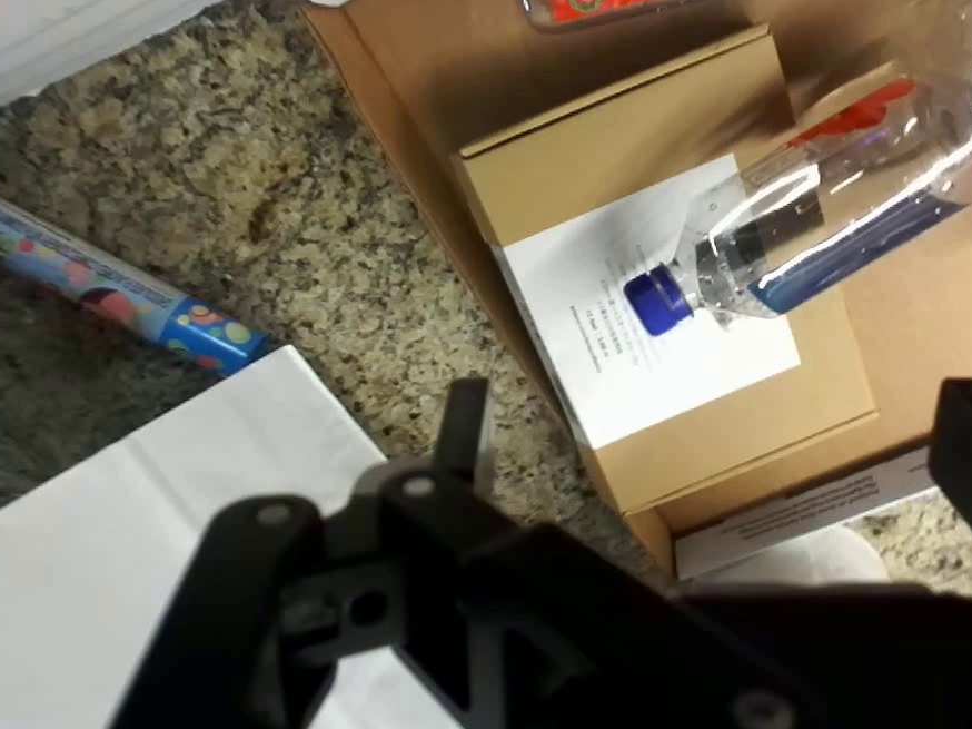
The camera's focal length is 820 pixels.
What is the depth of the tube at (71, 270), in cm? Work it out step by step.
Real span ≈ 3.3 cm
Opposite edges: (60, 293), (86, 242)
Apparent span = √((86 - 60)² + (293 - 242)²) = 57 px
Depth = focal length · real span / apparent span = 820 · 3.3 / 57 = 47.5 cm
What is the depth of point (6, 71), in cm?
38.1
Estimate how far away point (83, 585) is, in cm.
30.6
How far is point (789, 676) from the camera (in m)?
0.07
